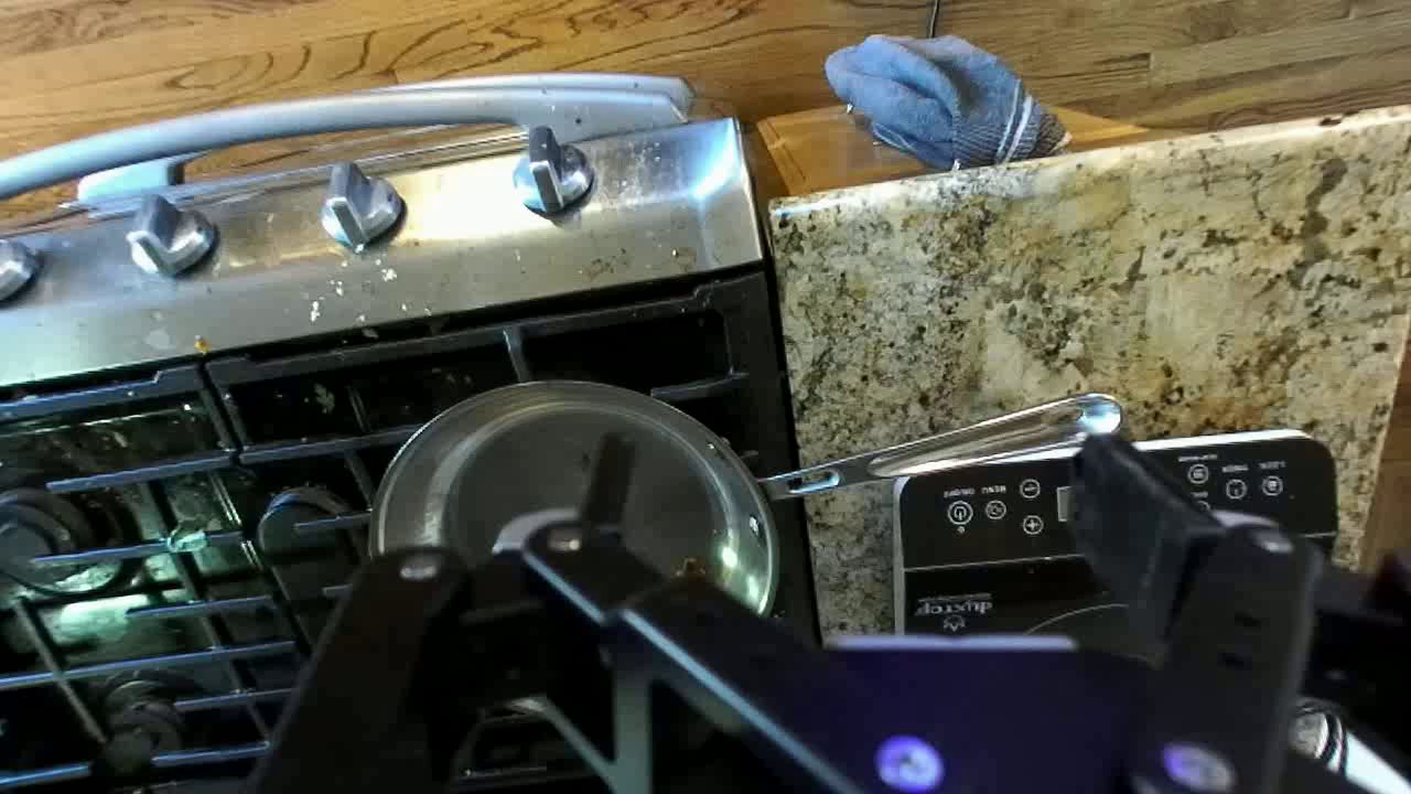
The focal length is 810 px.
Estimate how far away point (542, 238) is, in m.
0.504
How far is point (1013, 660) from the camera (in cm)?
9.5
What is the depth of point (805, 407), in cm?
56.9
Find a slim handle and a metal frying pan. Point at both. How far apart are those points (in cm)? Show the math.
Slim handle: pixel (1051, 426), depth ≈ 45.0 cm
Metal frying pan: pixel (492, 464), depth ≈ 53.9 cm
Gap in the image plane ≈ 33.6 cm
Depth gap = 53.9 - 45.0 = 8.9 cm
Total distance = sqrt(gap in the image plane^2 + depth gap^2) = sqrt(33.6^2 + 8.9^2) = 34.8 cm
